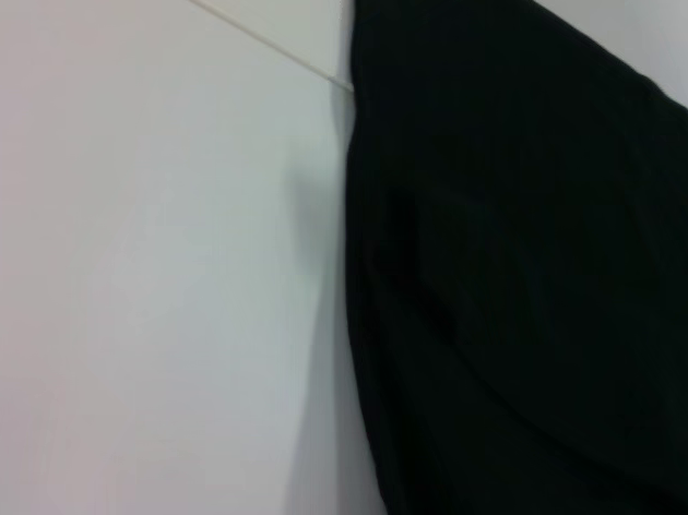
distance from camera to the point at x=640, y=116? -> approximately 18.8 inches
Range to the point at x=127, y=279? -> approximately 7.7 inches
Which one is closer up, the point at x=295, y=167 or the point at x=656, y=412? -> the point at x=295, y=167
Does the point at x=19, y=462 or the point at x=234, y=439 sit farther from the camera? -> the point at x=234, y=439
